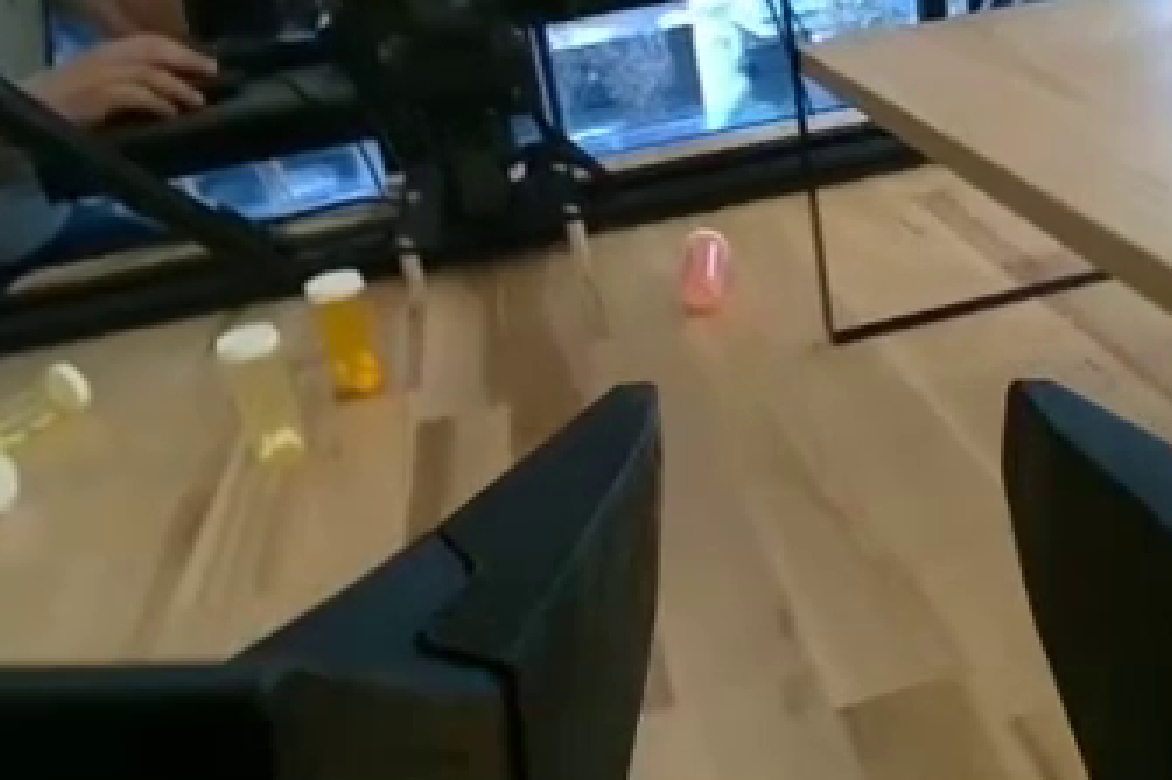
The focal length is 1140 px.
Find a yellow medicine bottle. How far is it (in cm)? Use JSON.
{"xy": [337, 295], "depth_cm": 57.0}
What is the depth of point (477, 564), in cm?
7.0
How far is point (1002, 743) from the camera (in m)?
0.312
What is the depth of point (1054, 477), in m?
0.093
